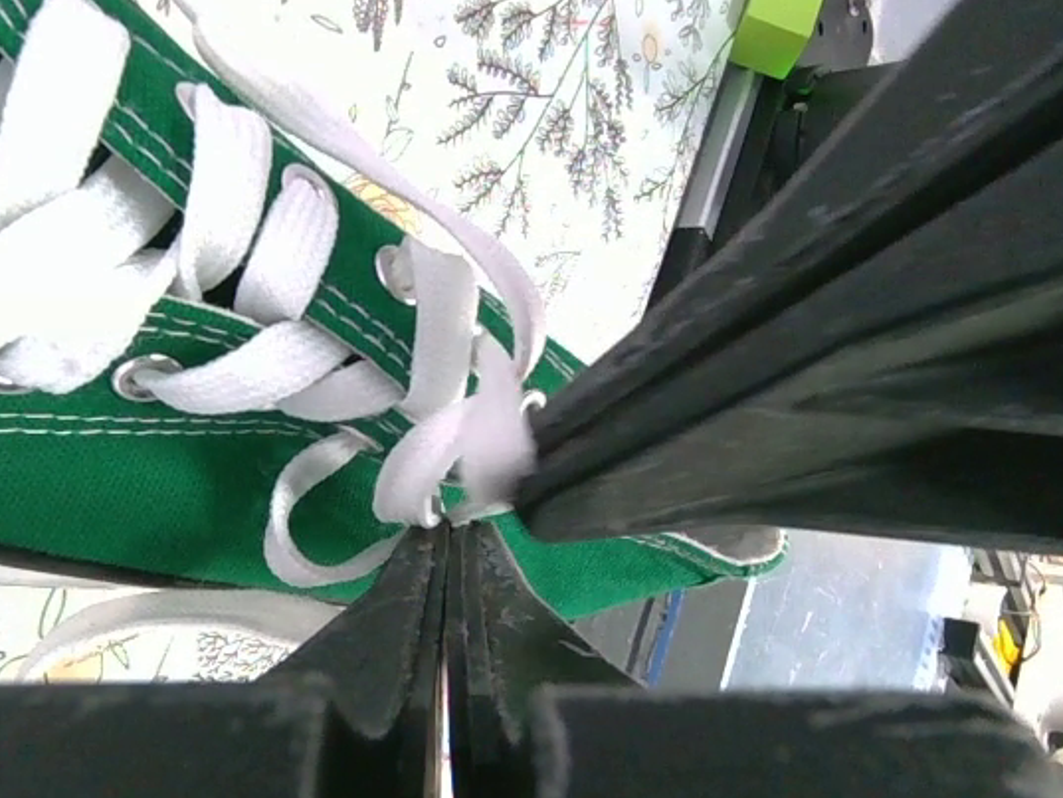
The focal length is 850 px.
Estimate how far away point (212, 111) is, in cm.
10.6
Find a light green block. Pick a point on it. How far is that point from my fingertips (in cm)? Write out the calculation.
Where the fingertips would meet: at (458, 540), depth ~ 14.9 cm
Light green block: at (784, 2), depth ~ 31.5 cm
Ahead = object depth - fingertip depth = 31.5 - 14.9 = 16.6 cm
Right of the fingertips ~ 11.9 cm
Down from the fingertips ~ -17.9 cm
Total distance = sqrt(ahead**2 + right**2 + down**2) = sqrt(16.6**2 + 11.9**2 + (-17.9)**2) = 27.2 cm
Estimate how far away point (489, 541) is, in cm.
12.7
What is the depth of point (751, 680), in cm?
39.3
